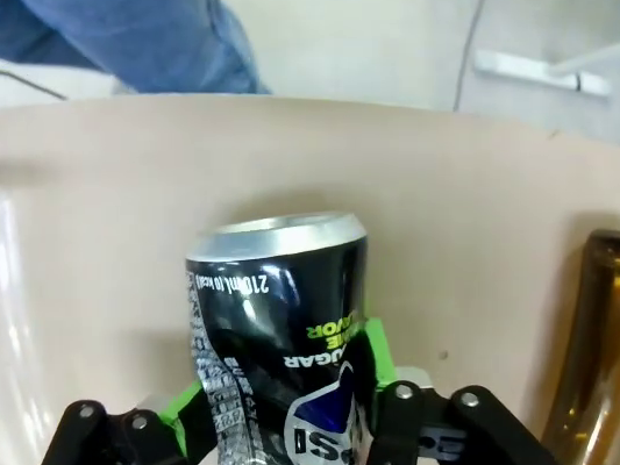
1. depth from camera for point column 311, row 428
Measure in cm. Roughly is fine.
10cm or so.
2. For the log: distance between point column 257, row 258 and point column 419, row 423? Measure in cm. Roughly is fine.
Roughly 5cm.
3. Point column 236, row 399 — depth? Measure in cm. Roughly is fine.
Roughly 11cm.
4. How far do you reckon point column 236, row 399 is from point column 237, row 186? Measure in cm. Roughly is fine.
Approximately 7cm.
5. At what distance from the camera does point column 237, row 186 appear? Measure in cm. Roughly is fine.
That's 15cm.
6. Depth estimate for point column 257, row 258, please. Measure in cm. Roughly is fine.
Approximately 10cm.
